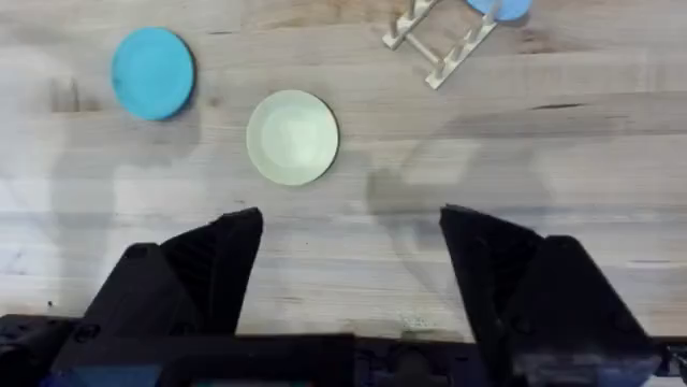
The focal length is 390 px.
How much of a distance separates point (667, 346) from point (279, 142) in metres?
0.49

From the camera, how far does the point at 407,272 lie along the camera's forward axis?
473 mm

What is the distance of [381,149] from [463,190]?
4.15 inches

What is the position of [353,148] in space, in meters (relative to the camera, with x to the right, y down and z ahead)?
(0.006, -0.047, 0.470)

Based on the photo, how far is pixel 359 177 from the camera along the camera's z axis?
0.47 m

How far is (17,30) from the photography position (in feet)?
1.75

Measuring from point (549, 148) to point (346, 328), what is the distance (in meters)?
0.32

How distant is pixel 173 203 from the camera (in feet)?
1.70

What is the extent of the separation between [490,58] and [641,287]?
301 mm

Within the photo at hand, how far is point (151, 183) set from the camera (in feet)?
1.71

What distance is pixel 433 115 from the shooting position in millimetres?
451

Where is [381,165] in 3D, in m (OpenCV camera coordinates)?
(0.039, -0.027, 0.466)

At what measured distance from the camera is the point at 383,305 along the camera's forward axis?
48.2 centimetres

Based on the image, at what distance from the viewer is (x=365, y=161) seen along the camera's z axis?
46.9 centimetres

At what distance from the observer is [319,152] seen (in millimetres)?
475

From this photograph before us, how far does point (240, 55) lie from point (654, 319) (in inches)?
22.12

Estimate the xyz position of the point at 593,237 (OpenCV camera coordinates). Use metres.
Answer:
(0.270, 0.054, 0.433)

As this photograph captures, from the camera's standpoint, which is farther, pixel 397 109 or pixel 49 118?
pixel 49 118

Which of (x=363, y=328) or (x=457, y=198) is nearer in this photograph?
(x=457, y=198)

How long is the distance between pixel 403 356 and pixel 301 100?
0.33 m
